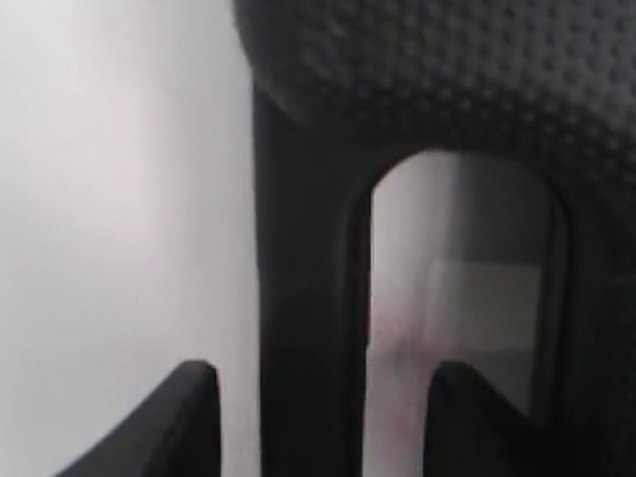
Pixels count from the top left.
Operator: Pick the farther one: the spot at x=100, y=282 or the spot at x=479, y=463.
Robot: spot at x=100, y=282
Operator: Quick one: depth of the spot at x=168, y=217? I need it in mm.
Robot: 141
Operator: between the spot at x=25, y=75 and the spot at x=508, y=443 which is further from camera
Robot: spot at x=25, y=75
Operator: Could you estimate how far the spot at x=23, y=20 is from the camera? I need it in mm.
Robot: 133
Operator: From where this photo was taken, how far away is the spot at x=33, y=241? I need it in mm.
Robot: 145
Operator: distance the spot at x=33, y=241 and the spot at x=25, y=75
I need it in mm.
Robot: 30
